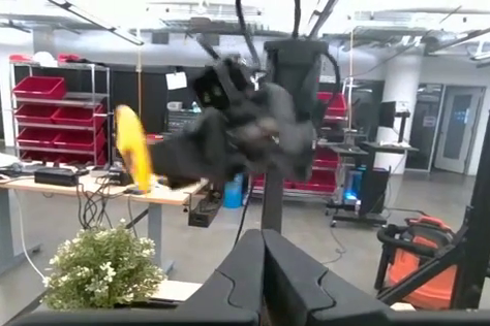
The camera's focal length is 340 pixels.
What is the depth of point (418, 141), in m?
5.07
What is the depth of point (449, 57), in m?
4.90
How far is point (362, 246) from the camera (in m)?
3.42
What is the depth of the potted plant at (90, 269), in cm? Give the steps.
Actual size ≈ 18.4 cm
Edges: (45, 278), (152, 257)
Size in pixels = √((152 - 45)² + (278 - 257)²) = 109 px
Depth = focal length · actual size / size in pixels = 340 · 18.4 / 109 = 57.4 cm
